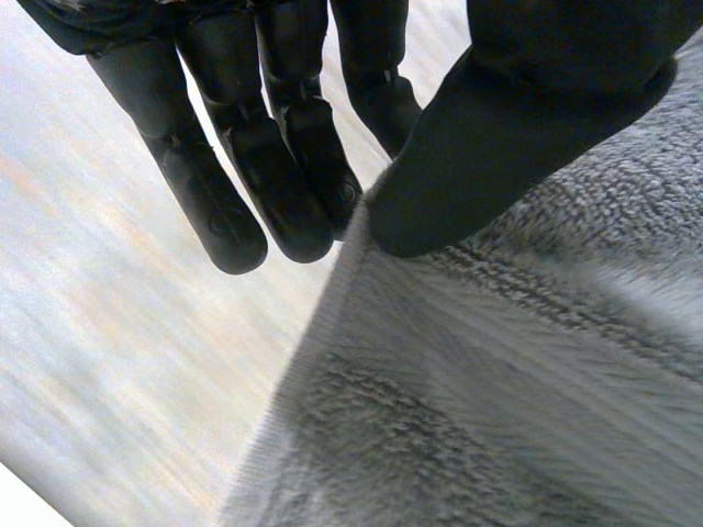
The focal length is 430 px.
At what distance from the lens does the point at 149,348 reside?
500 millimetres

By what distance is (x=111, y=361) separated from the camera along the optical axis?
49.3 cm

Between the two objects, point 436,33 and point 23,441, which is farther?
point 436,33

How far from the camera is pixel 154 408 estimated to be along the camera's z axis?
49.9 cm

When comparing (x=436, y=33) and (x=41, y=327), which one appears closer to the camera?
(x=41, y=327)

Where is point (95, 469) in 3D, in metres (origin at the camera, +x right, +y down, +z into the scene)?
(-0.293, 0.230, 0.485)

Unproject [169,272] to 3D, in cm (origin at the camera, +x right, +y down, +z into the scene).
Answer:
(-21.6, 0.7, 50.8)

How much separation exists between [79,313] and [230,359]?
0.177 meters

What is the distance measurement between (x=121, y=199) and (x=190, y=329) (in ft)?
0.568

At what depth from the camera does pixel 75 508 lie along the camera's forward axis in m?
0.479

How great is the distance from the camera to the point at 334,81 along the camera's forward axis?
55.6 cm

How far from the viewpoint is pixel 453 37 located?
590 mm

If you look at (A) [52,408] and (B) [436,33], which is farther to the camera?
(B) [436,33]

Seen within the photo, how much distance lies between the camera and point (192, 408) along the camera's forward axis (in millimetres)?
506

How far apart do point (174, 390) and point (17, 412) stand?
0.166 metres

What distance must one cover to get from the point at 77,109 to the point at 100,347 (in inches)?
10.97

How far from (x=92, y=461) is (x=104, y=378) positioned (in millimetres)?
95

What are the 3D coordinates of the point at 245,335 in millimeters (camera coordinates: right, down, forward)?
(-129, 82, 520)

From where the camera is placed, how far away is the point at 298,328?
533 millimetres

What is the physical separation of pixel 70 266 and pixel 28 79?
0.723 feet

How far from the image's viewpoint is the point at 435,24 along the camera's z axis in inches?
23.07
